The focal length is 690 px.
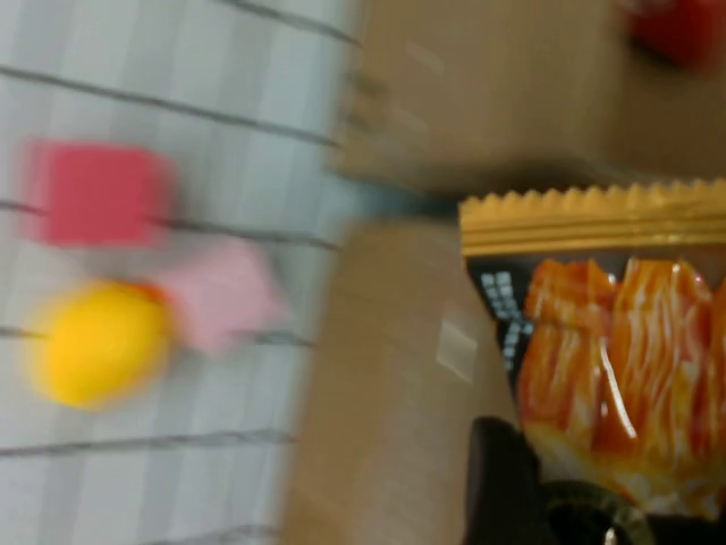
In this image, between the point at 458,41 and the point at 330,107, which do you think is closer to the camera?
the point at 458,41

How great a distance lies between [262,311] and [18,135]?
11.1cm

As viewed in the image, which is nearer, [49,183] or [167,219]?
[49,183]

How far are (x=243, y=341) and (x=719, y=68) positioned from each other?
29.1 centimetres

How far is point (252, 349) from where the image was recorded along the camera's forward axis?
31.9 centimetres

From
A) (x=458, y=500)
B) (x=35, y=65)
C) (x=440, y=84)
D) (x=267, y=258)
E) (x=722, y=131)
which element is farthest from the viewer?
(x=722, y=131)

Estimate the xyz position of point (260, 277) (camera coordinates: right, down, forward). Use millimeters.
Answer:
(-41, -4, 281)

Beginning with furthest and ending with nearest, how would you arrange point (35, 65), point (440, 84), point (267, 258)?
point (267, 258) → point (440, 84) → point (35, 65)

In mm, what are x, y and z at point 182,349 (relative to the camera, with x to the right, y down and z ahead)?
(-78, 27, 301)

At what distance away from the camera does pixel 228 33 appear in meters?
0.293

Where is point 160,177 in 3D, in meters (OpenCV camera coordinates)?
(-0.083, -0.046, 0.285)

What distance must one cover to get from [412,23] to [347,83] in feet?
0.133

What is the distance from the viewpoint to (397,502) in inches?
9.32

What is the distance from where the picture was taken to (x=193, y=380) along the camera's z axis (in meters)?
0.306

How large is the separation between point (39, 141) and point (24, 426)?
0.359 feet

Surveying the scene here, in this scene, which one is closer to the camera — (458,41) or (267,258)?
(458,41)

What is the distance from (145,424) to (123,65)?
148 millimetres

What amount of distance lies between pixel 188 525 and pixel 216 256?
12.9cm

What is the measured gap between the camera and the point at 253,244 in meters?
0.310

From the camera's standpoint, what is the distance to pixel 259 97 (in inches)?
11.94

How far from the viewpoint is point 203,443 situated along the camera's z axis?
0.312m

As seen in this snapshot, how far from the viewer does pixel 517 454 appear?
9.9 centimetres

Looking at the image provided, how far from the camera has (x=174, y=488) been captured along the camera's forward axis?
1.010 ft
